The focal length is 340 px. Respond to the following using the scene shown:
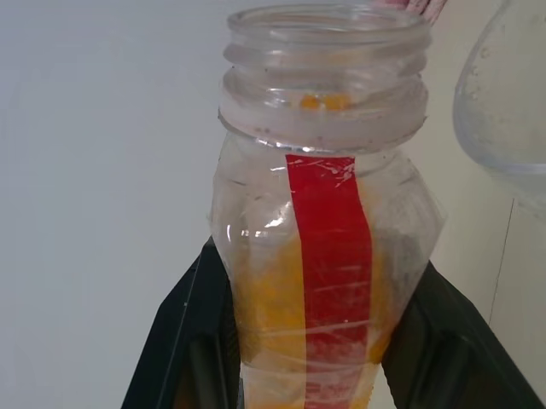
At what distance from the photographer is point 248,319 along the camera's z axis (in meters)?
0.066

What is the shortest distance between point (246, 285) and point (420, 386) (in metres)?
0.038

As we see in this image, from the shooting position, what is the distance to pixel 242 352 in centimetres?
7.1

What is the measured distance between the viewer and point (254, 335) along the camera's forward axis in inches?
2.64

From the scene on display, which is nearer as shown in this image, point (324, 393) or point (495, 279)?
point (324, 393)

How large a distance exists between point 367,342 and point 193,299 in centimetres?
3.5

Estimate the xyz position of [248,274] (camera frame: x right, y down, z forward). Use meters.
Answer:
(-0.005, 0.013, 0.064)

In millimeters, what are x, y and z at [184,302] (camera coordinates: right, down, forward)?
(-16, 18, 62)

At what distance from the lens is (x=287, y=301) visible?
62 mm

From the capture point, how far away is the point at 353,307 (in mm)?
62

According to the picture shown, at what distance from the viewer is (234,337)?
0.067 meters

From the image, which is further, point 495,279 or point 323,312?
point 495,279

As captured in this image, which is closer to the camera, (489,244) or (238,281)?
(238,281)

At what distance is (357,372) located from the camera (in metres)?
0.069

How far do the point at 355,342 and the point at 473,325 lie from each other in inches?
0.86

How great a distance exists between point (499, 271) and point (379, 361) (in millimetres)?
230

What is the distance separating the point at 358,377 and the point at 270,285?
2.9cm

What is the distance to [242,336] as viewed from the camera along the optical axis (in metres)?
0.069

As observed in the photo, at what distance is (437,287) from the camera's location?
6.5 cm

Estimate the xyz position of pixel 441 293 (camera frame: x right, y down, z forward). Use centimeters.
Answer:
(3.2, 1.7, 6.4)

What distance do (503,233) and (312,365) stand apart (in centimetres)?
25.3
